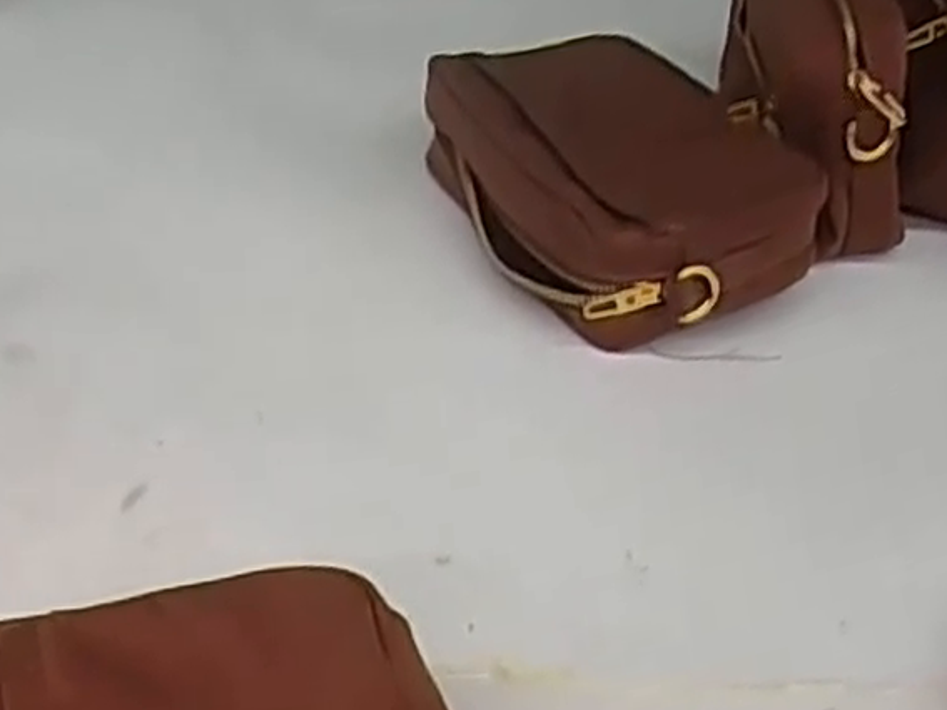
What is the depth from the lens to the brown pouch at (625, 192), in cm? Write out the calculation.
Opposite edges: (429, 61), (771, 296)
Real size across the view ~ 19.1 cm
Apparent size = sqrt((771 - 429)**2 + (296 - 61)**2) = 415 px
Focal length ~ 1220 px
Distance from the camera = focal length * real size / apparent size = 1220 * 19.1 / 415 = 56.1 cm
